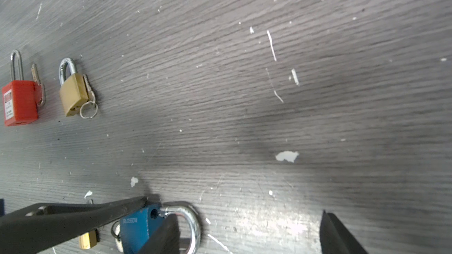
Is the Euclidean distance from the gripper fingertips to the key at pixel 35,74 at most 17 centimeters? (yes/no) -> no
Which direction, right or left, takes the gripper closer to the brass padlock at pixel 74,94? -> left
